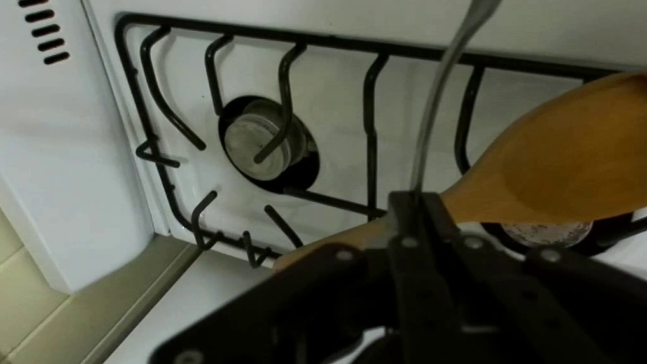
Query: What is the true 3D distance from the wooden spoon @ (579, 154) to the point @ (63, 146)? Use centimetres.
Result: 38.4 centimetres
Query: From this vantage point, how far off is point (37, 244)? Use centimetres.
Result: 42.1 centimetres
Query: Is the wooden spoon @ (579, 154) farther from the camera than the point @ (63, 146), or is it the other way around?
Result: the point @ (63, 146)
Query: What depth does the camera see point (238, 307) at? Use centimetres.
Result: 10.1 centimetres
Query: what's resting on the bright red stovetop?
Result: the stovetop is actually white, and it has a dark metal grate on it.
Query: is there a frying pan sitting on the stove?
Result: no, there isn't one
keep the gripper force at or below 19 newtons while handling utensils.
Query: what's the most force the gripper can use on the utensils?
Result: it can use up to 19 newtons.
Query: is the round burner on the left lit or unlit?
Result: it's unlit, with no flame showing.
